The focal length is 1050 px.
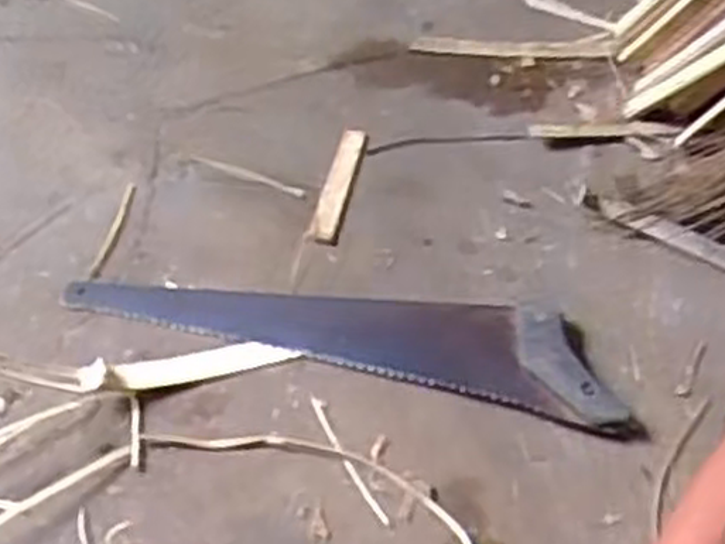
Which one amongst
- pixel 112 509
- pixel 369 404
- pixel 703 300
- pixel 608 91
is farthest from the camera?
pixel 608 91

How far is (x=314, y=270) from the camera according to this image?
2.864 ft

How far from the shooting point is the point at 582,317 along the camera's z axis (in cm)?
85.2

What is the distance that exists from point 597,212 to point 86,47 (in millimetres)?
543

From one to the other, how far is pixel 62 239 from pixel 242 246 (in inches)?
6.05

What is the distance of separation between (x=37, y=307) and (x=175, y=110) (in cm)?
26.9

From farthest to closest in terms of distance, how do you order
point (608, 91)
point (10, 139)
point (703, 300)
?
point (608, 91)
point (10, 139)
point (703, 300)

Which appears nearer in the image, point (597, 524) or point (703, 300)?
point (597, 524)

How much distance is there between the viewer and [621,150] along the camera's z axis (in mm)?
1019

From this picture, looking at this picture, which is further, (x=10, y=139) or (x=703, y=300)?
(x=10, y=139)

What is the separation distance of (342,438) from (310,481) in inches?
1.68

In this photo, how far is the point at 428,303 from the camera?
853mm

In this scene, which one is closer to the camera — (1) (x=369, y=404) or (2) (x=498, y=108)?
(1) (x=369, y=404)

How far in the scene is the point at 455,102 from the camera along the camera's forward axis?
1.05 m

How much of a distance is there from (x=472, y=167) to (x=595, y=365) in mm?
248

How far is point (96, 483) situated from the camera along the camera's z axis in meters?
0.72

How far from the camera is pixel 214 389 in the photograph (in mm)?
786

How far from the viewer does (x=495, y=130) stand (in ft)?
3.36

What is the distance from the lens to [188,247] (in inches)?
34.69

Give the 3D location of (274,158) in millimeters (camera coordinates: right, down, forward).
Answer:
(-82, -106, 974)

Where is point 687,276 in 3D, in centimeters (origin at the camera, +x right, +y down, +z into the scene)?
(27.7, 0.3, 90.0)

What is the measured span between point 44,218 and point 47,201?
18 mm

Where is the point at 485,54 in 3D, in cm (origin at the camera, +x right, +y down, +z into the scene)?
(13.3, -23.5, 112.1)
